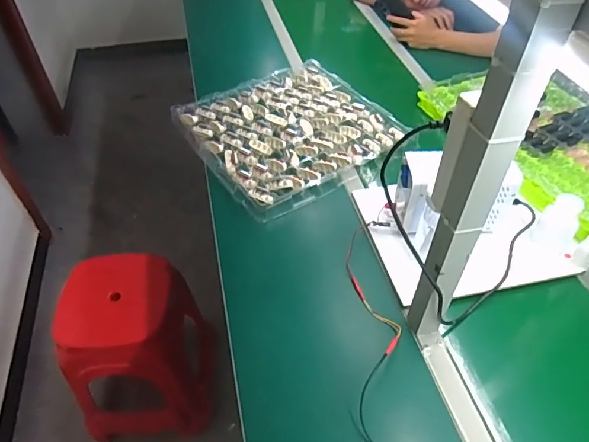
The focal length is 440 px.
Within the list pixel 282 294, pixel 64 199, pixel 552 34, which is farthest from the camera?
pixel 64 199

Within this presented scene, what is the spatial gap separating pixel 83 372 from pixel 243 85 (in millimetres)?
803

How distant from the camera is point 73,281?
107.2cm

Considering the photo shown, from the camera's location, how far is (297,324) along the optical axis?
745mm

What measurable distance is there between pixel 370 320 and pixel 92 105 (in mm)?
1806

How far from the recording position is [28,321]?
4.701 ft

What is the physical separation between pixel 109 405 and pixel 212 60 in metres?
1.144

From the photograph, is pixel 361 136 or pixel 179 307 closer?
pixel 361 136

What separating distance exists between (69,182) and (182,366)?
1041 millimetres

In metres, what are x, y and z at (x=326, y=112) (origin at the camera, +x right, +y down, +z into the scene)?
(0.079, -0.269, 1.096)

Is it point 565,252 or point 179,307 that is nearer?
point 565,252

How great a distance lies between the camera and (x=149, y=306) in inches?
40.66

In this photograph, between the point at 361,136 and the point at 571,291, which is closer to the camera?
the point at 571,291

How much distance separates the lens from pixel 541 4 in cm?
35.9

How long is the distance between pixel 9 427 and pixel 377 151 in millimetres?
1261

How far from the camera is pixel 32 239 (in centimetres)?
154.8

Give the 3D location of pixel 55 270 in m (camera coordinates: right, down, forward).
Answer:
(-0.866, 0.179, 1.603)

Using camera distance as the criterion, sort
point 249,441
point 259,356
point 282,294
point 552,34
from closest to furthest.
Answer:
point 552,34 < point 249,441 < point 259,356 < point 282,294

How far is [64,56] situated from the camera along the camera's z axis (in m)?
2.193

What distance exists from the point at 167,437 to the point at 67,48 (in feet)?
6.235

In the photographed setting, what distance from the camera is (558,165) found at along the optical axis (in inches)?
37.04

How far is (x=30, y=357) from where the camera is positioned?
1.399 meters

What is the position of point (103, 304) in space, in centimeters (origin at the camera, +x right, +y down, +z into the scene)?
(-45.4, 20.0, 105.4)
